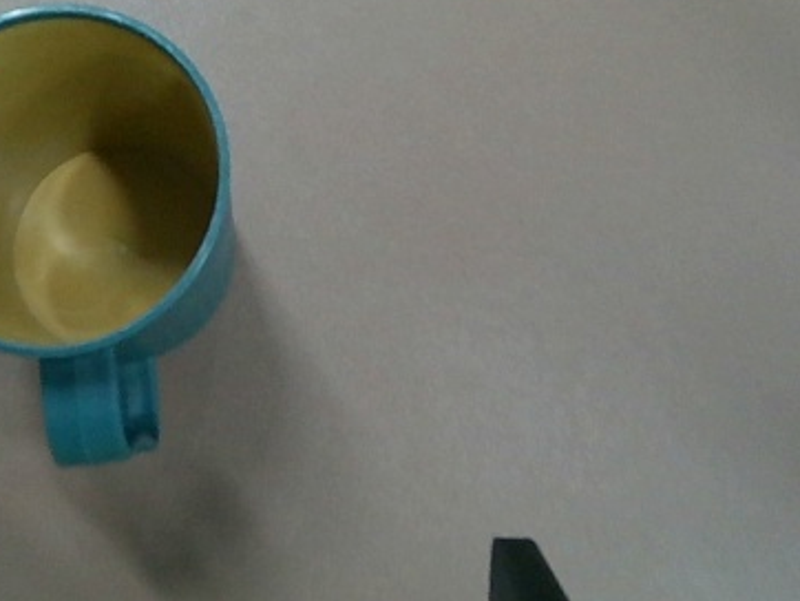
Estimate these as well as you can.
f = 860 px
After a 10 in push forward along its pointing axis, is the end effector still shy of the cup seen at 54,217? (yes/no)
No.
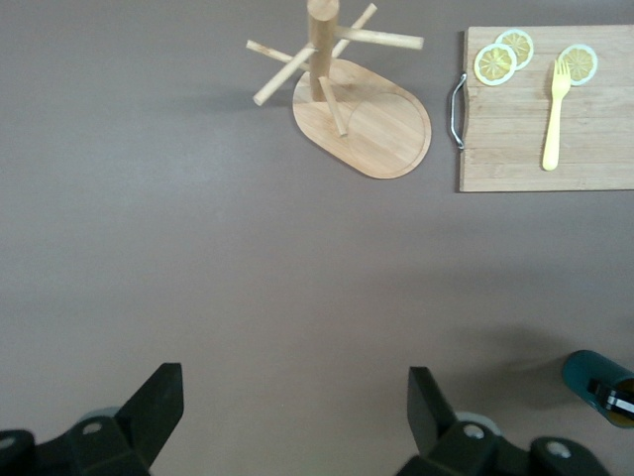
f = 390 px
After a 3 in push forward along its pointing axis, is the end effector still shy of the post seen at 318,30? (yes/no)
Yes.
